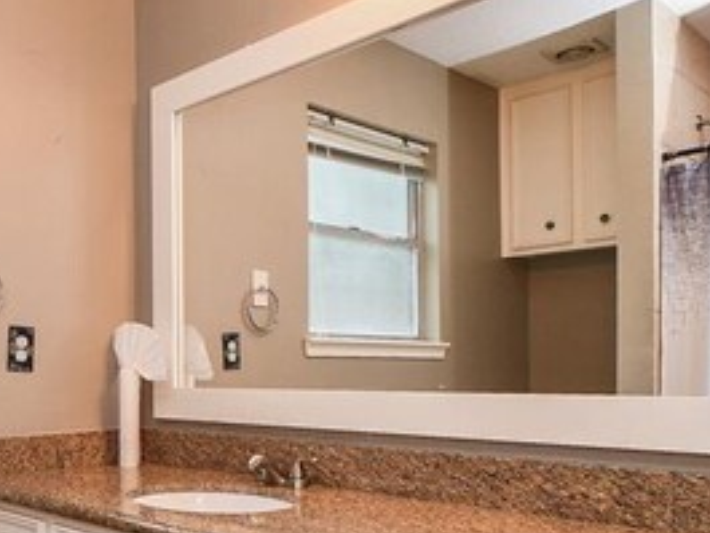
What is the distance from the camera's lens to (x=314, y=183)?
77.1 inches

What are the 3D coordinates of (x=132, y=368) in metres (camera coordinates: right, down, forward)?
(-0.61, 0.28, 2.09)

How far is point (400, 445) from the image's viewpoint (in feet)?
5.72

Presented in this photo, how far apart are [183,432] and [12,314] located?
1.86 feet

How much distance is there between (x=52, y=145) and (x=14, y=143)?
0.12 metres

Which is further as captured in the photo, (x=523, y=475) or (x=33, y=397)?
(x=33, y=397)

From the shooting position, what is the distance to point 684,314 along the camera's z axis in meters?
1.45

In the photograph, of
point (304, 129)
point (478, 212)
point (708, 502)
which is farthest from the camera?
point (304, 129)

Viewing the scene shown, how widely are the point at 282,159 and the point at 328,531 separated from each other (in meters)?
1.02

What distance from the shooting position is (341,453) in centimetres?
182

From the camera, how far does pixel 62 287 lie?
83.4 inches

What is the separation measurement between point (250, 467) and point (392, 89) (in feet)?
3.03

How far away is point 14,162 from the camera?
2.04 metres

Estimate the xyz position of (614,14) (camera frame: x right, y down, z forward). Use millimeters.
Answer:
(418, -418, 1564)

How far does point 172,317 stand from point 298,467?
1.96ft

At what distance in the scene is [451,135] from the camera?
1.73 metres

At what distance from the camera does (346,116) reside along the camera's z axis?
1911 millimetres

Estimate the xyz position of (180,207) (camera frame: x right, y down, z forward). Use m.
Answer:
(-0.49, -0.16, 2.20)

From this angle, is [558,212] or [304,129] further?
[304,129]

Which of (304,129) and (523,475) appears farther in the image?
(304,129)

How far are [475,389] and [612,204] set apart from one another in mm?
412

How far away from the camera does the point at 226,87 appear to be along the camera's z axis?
209 centimetres

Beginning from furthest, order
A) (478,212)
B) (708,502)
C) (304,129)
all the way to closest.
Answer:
(304,129)
(478,212)
(708,502)
